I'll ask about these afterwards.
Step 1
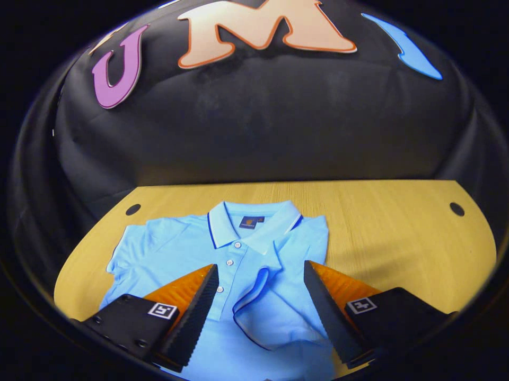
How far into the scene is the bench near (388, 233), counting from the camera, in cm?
Its depth is about 21.2 centimeters.
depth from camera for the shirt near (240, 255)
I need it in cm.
24.7 centimeters or so.
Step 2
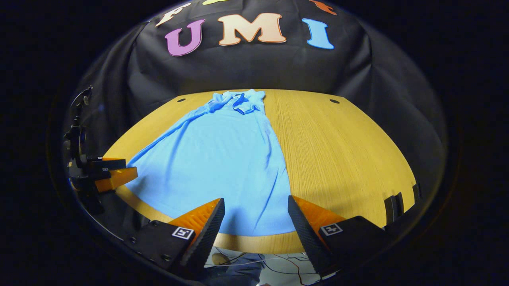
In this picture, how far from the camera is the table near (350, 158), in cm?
Depth: 23.0 centimeters.
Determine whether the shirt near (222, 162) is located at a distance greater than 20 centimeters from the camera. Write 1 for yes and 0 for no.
1
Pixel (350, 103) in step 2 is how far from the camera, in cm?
That's 53.2 centimeters.
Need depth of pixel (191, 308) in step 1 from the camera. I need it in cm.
Depth: 7.0 centimeters.
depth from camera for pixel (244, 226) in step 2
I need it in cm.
It's 14.7 centimeters away.
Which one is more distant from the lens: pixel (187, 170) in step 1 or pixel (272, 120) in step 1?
Pixel (187, 170) in step 1 is farther.
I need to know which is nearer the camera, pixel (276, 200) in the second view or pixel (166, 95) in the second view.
That would be pixel (276, 200) in the second view.
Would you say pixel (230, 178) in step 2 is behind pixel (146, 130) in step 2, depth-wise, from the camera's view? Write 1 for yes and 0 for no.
0
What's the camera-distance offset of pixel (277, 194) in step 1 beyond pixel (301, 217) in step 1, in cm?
8.0 centimeters.
